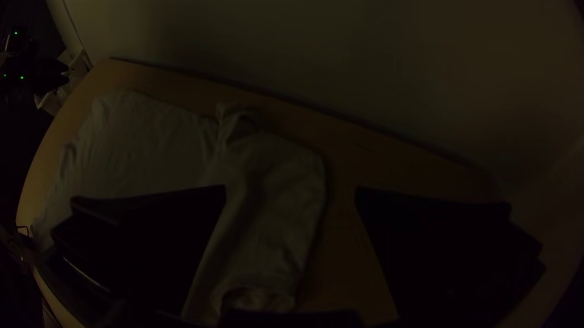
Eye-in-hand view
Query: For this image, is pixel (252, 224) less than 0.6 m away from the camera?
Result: yes
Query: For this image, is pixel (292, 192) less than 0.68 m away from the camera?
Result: yes
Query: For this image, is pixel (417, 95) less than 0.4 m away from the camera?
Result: yes
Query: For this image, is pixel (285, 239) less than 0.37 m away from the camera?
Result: yes
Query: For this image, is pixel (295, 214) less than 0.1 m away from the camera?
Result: no
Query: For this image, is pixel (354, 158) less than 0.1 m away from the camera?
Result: no
